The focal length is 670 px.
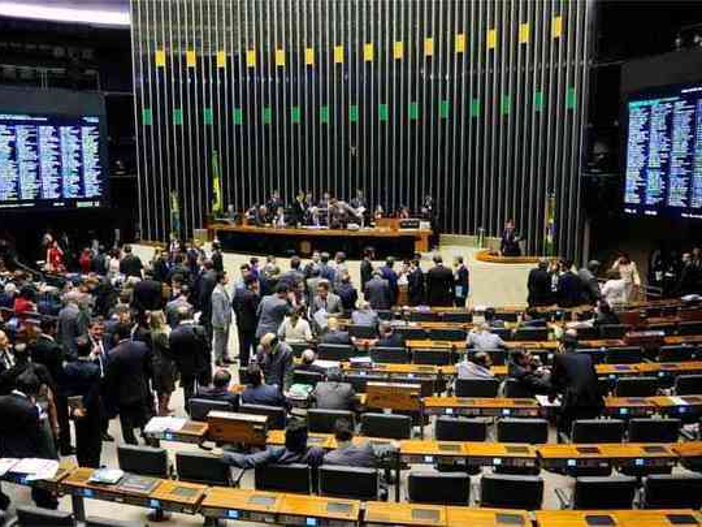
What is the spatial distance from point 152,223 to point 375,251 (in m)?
7.66

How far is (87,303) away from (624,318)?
746 cm

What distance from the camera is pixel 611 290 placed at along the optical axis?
1063 centimetres

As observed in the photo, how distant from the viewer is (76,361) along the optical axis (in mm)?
6043

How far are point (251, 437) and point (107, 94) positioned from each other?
16.6 m

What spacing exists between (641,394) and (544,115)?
12.4 m

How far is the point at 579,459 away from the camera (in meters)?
5.23

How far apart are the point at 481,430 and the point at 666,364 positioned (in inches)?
124

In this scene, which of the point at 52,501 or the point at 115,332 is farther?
the point at 115,332

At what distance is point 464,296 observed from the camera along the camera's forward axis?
12.0 metres

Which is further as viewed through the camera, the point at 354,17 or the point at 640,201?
the point at 354,17

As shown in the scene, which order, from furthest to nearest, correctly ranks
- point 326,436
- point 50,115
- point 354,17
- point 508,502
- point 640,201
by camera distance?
point 354,17
point 50,115
point 640,201
point 326,436
point 508,502

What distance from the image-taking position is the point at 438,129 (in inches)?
774

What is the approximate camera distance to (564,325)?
9.41 m

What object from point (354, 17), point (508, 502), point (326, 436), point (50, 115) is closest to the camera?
point (508, 502)

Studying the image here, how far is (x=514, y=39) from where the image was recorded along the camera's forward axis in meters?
18.3

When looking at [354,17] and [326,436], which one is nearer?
[326,436]

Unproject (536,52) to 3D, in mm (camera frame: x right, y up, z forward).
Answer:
(4897, 5577, 17855)

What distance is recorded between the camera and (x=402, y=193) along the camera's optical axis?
2028 centimetres

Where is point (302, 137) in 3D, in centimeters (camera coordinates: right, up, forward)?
(-152, 393, 2076)

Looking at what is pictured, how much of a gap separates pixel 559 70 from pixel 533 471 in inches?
560

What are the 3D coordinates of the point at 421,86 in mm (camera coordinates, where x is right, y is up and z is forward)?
(2076, 5199, 19718)

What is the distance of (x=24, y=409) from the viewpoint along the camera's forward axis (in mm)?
4946
